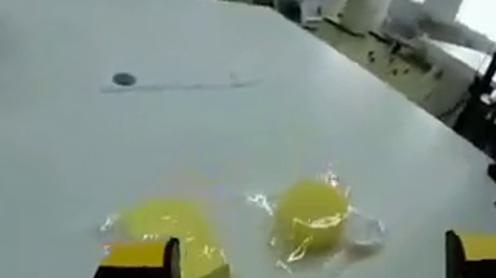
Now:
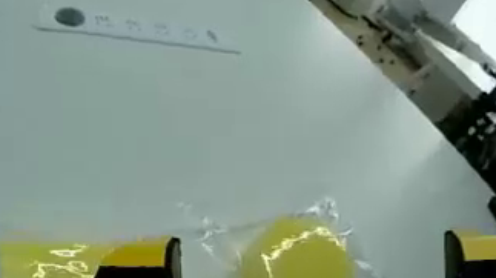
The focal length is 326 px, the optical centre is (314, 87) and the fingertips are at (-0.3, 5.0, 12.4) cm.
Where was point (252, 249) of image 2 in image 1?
[281, 206]
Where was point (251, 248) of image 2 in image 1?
[280, 205]
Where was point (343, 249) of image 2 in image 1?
[347, 199]
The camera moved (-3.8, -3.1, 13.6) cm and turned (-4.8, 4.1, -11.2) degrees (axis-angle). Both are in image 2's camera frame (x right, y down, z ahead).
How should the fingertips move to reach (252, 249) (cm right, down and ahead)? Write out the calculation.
Same point in image 1: (281, 206)
Lens distortion: too large to triangulate
Estimated depth ≈ 19.9 cm
Right of the camera ≈ -4.2 cm
Down from the camera ≈ 11.0 cm
Offset = (right, down, depth) - fingertips = (-4.2, 11.0, 19.9) - (-0.3, 5.0, 12.4) = (-3.9, 6.0, 7.5) cm
Between the fingers? no
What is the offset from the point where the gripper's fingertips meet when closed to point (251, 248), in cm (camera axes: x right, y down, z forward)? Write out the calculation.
Same point in image 1: (280, 205)
Lens distortion: too large to triangulate
Estimated depth ≈ 20.2 cm
Right of the camera ≈ -4.4 cm
Down from the camera ≈ 11.0 cm
Offset = (right, down, depth) - fingertips = (-4.4, 11.0, 20.2) - (-0.3, 5.0, 12.4) = (-4.1, 6.0, 7.8) cm
Between the fingers? no
